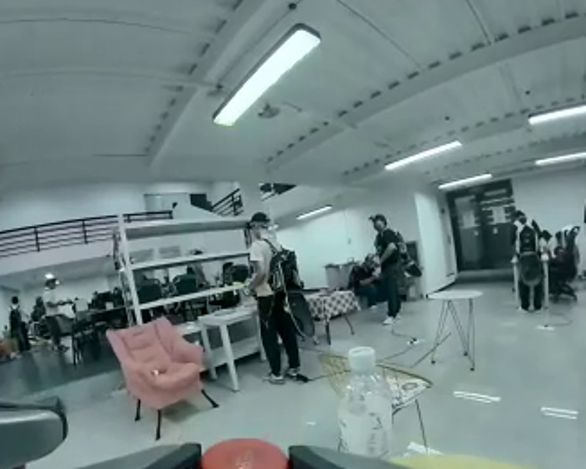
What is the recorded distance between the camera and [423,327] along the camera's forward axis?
3510mm

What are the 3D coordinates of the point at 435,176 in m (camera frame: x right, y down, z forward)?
(2.995, -1.300, 5.775)

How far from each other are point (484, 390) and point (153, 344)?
113.77 inches

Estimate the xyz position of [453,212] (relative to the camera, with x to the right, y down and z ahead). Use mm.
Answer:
(3531, -606, 5924)

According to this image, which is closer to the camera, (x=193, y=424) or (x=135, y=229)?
(x=193, y=424)

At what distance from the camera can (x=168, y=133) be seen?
2.703m

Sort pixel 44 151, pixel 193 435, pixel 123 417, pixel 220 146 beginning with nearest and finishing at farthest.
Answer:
1. pixel 193 435
2. pixel 123 417
3. pixel 44 151
4. pixel 220 146

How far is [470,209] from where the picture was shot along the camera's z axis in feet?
18.634

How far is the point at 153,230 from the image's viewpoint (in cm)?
288.1

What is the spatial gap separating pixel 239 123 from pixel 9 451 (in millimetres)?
3551

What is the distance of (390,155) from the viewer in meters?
5.069

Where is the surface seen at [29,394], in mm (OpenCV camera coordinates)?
(-3072, 1681, 1878)

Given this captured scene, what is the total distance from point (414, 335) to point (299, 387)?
5.982ft

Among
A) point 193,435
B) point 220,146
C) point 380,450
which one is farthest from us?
point 220,146

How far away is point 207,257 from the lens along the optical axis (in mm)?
3079

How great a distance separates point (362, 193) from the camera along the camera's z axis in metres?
5.712

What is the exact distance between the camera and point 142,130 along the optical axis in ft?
9.139

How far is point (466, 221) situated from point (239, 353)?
17.896 feet

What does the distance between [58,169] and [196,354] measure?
282.0 centimetres

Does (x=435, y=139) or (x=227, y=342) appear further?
(x=435, y=139)

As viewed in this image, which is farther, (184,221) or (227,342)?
(184,221)

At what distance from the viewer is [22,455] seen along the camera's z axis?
56mm

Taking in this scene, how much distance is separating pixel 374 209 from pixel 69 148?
16.853ft
